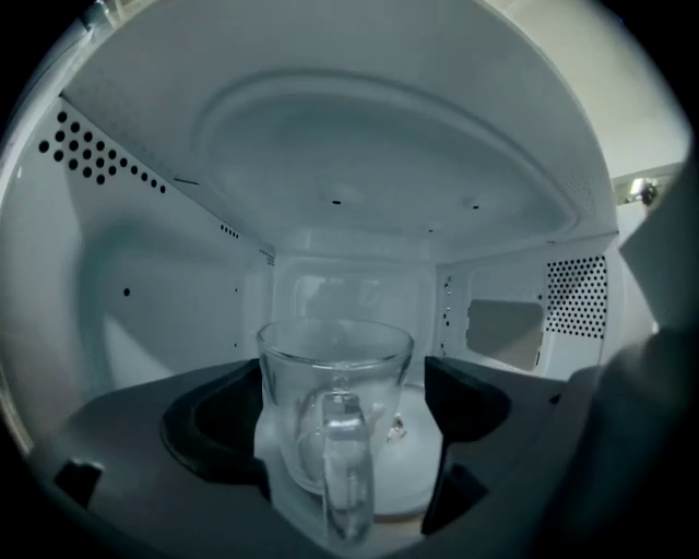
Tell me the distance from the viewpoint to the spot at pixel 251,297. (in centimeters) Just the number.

19.3

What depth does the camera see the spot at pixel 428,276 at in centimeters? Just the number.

27.9

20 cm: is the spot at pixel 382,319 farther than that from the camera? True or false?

True

